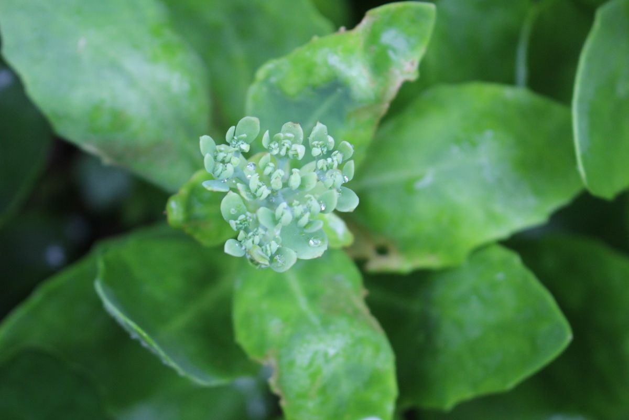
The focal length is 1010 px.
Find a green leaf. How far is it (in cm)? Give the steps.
Location: (463, 174)
Opposite edges: (362, 224), (568, 119)
Apparent size = √((568 − 362)² + (224 − 119)²) = 231 px
True size ≈ 6.3 cm
Depth = focal length × true size / apparent size = 1010 × 6.3 / 231 = 27.5 cm
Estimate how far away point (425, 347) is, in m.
0.283
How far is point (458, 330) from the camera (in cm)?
27.8
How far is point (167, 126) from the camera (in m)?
0.276
